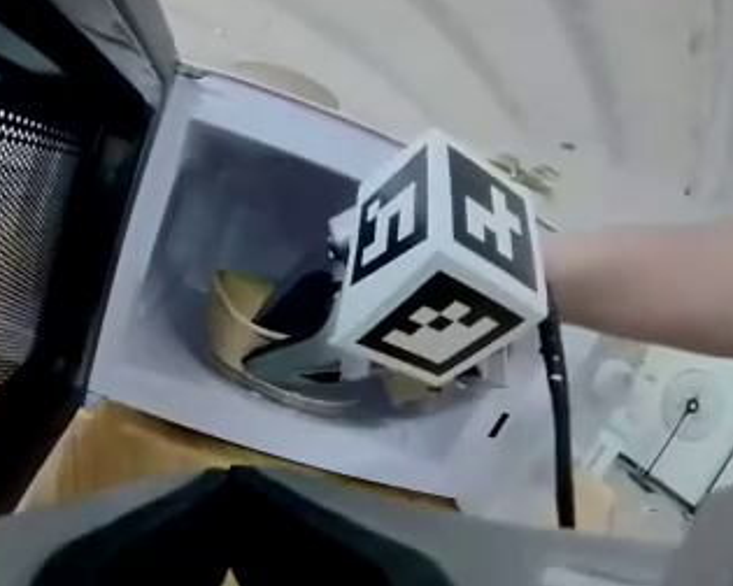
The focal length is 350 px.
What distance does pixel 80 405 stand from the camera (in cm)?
17.6

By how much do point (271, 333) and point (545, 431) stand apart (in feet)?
0.861

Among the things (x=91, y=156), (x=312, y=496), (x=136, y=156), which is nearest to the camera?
(x=312, y=496)

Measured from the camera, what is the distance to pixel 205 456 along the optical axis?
229 millimetres

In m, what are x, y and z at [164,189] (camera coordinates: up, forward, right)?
(0.065, 0.183, -0.118)

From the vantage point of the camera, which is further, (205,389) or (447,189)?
(205,389)

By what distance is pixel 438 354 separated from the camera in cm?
16.3

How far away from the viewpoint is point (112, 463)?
0.564 feet

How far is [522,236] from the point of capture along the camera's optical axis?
152mm

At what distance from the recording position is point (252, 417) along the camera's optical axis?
0.244m

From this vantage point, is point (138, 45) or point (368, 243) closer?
point (138, 45)

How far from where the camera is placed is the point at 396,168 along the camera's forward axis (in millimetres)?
164

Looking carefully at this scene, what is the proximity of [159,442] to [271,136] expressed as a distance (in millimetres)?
230

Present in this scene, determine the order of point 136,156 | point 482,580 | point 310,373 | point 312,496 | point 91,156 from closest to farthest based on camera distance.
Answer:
1. point 482,580
2. point 312,496
3. point 91,156
4. point 136,156
5. point 310,373

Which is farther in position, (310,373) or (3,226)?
(310,373)

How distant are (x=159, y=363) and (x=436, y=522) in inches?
8.53

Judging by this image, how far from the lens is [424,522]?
0.072 meters

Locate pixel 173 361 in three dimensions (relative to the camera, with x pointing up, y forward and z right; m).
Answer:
(-0.051, 0.223, -0.135)

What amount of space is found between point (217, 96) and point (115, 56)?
0.103 metres

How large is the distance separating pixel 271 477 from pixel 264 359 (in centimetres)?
14.4

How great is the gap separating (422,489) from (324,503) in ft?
0.865

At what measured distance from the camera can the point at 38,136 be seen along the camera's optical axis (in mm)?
74

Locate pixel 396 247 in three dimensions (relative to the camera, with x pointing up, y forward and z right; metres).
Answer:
(0.018, 0.143, 0.012)
